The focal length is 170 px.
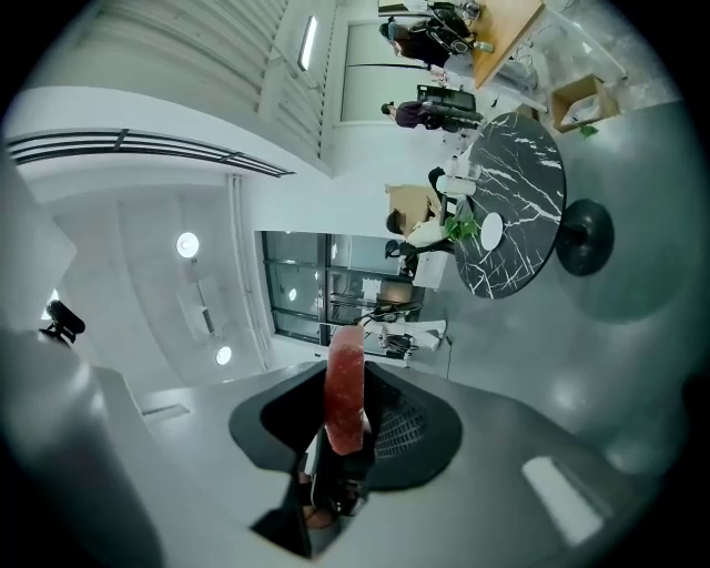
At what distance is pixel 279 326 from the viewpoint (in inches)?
224.67

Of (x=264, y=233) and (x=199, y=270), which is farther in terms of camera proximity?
(x=264, y=233)

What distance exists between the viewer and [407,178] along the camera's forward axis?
2.94m

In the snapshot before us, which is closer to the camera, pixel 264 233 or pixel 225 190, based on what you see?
pixel 225 190

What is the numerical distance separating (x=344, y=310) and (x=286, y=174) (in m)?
3.81

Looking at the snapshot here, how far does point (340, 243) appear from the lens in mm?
4099

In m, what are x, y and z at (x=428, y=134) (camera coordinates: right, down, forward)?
(1.545, -2.898, 2.520)

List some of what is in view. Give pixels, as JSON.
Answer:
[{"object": "meat", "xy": [345, 383]}]

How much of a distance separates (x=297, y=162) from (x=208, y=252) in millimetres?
3362

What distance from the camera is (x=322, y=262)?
431.2 centimetres

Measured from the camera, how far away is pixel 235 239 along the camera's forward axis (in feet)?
12.34

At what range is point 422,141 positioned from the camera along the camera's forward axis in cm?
260.5

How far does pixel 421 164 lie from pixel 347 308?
395.6 centimetres

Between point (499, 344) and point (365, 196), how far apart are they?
10.783 feet

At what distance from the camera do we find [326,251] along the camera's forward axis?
4.21 metres

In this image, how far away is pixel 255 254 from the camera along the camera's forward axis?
4294 millimetres

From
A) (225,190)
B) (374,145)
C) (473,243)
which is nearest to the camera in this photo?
(473,243)

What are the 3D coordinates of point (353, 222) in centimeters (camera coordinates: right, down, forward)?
(4.9, -125.7, 350.5)
